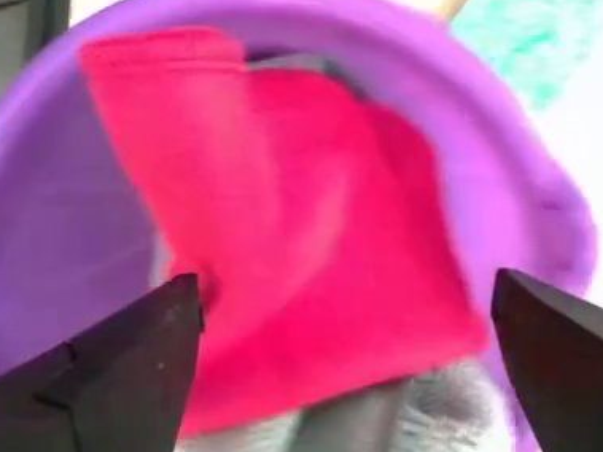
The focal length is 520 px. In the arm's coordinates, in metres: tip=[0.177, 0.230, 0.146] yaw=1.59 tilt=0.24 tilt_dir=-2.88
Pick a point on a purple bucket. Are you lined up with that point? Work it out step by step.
Purple bucket: at (26, 217)
Going straight down, the gripper lands at: (355, 270)
Error right in the image ≈ -0.094 m
Error up in the image ≈ 0.012 m
Image right, in the arm's axes = (cos(yaw), sin(yaw)) = (cos(1.59), sin(1.59)) = (-0.019, 1.000)
Image up, in the arm's axes = (-sin(yaw), cos(yaw)) = (-1.000, -0.019)
Move = error right × image right + error up × image up = -0.094 × (-0.019, 1.000) + 0.012 × (-1.000, -0.019) = (-0.010, -0.094) m
New position = tip + move = (0.177, 0.230) + (-0.010, -0.094) = (0.167, 0.136) m
Distance to move = √((-0.010)² + (-0.094)²) = 0.095 m
Lined up (within 0.02 m)? 0.095 ≥ 0.02, so no
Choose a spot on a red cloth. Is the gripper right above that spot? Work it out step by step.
Red cloth: at (298, 233)
Going straight down, the gripper lands at: (355, 270)
Error right in the image ≈ -0.015 m
Error up in the image ≈ 0.010 m
Image right, in the arm's axes = (cos(yaw), sin(yaw)) = (cos(1.59), sin(1.59)) = (-0.019, 1.000)
Image up, in the arm's axes = (-sin(yaw), cos(yaw)) = (-1.000, -0.019)
Move = error right × image right + error up × image up = -0.015 × (-0.019, 1.000) + 0.010 × (-1.000, -0.019) = (-0.010, -0.015) m
New position = tip + move = (0.177, 0.230) + (-0.010, -0.015) = (0.167, 0.215) m
Distance to move = √((-0.010)² + (-0.015)²) = 0.018 m
Lined up (within 0.02 m)? 0.018 < 0.02, so yes
